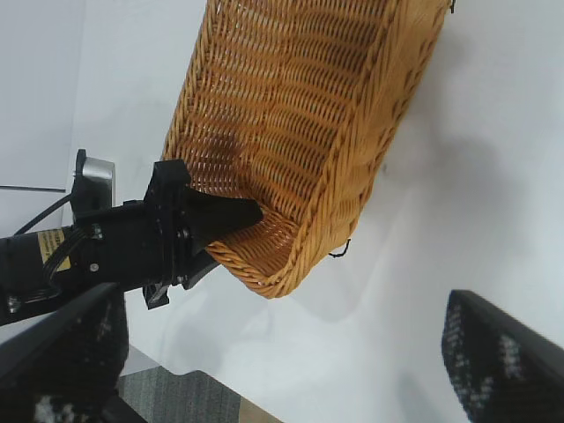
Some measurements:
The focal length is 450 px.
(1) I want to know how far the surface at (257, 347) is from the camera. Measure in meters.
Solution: 0.451 m.
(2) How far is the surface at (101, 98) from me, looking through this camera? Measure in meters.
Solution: 0.667 m.
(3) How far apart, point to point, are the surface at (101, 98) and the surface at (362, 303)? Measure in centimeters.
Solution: 50.1 cm.
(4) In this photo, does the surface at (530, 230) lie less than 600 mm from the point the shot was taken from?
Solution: Yes.
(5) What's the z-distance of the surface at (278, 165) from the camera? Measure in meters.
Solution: 0.406 m.
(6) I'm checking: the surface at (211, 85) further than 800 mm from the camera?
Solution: No.
